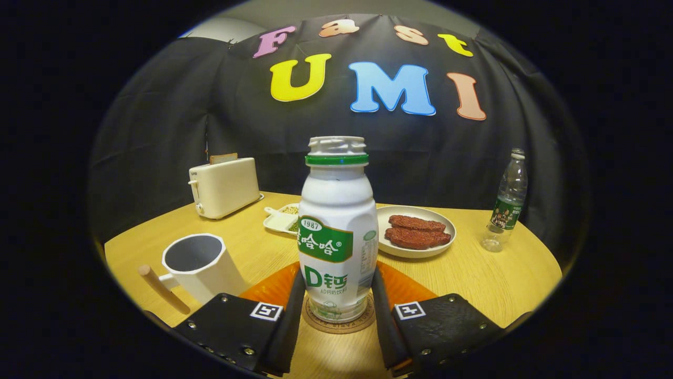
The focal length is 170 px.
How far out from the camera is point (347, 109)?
0.666m

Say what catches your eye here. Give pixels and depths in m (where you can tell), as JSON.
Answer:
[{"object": "plate", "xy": [416, 231], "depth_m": 0.327}, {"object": "wooden worktop", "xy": [489, 273]}, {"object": "cream toaster", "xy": [224, 187], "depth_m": 0.469}, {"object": "white cup", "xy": [197, 266]}, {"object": "orange mat", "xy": [405, 286], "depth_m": 0.095}, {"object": "round cork coaster", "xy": [338, 328]}]

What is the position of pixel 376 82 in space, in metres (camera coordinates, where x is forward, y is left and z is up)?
(0.595, -0.156, 0.577)

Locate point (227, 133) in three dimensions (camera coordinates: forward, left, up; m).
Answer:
(0.848, 0.712, 0.450)

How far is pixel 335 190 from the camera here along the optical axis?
0.092 m

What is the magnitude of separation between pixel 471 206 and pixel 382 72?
0.837 metres

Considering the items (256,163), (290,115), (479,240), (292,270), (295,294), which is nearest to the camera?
(295,294)

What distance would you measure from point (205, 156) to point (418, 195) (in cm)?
137.4

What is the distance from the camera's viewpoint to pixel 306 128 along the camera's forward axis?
28.82 inches

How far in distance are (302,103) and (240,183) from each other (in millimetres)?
514

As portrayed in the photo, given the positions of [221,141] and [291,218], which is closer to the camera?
[291,218]

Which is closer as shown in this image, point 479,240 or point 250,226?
point 479,240

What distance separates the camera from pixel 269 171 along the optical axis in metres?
0.848

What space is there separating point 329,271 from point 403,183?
2.246ft

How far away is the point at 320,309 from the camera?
0.116m

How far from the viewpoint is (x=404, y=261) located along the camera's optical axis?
0.267 metres

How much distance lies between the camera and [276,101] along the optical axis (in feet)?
2.376

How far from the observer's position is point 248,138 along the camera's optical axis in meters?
0.821
